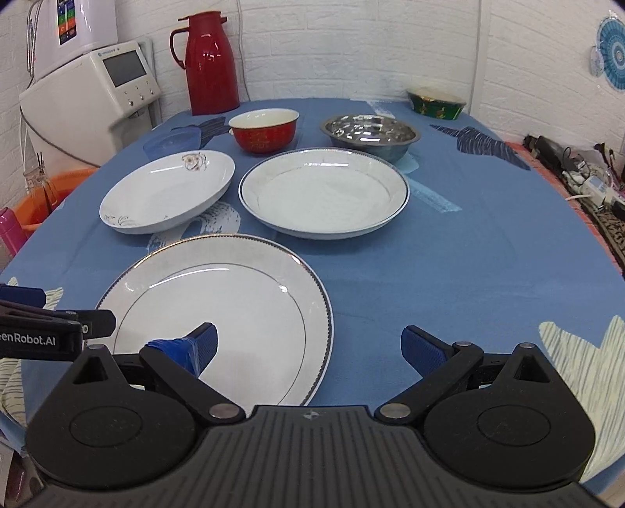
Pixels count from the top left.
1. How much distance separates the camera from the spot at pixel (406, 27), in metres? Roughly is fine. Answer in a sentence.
The spot at pixel (406, 27) lies at roughly 0.58 m from the camera.
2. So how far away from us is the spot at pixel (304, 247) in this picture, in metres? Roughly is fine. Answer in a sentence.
Along the camera's viewing axis, the spot at pixel (304, 247) is 0.26 m out.
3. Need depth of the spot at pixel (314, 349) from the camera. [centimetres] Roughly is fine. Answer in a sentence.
The camera sees the spot at pixel (314, 349) at a depth of 17 cm.
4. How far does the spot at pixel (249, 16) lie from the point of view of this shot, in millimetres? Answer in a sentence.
The camera sees the spot at pixel (249, 16) at a depth of 583 mm.
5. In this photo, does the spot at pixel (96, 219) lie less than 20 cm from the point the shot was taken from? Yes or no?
no
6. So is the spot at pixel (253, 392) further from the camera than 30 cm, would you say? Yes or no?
no
